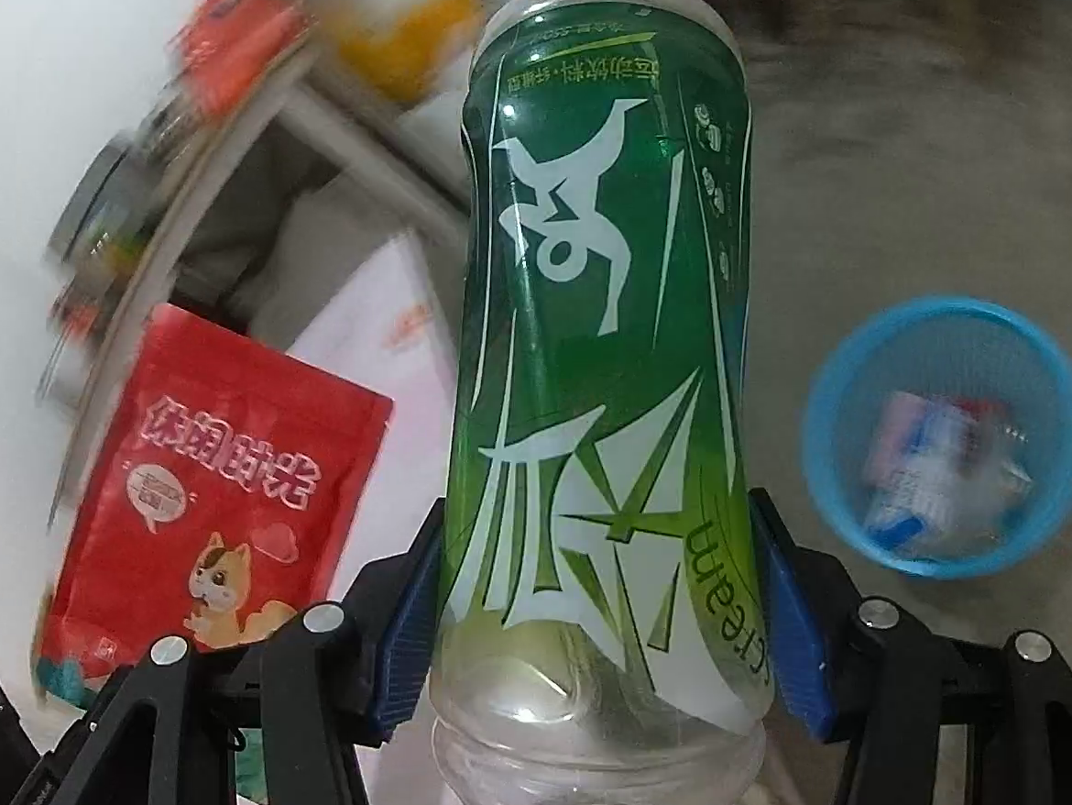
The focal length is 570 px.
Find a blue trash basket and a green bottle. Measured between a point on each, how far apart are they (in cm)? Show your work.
Blue trash basket: at (935, 344), depth ≈ 48.8 cm
Green bottle: at (600, 683), depth ≈ 7.7 cm
Difference in the image plane ≈ 34.5 cm
Depth difference = 48.8 - 7.7 = 41.1 cm
Distance = √(difference in the image plane² + depth difference²) = √(34.5² + 41.1²) = 53.7 cm
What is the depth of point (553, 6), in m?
0.11
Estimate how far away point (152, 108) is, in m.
0.79
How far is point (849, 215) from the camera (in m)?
0.81
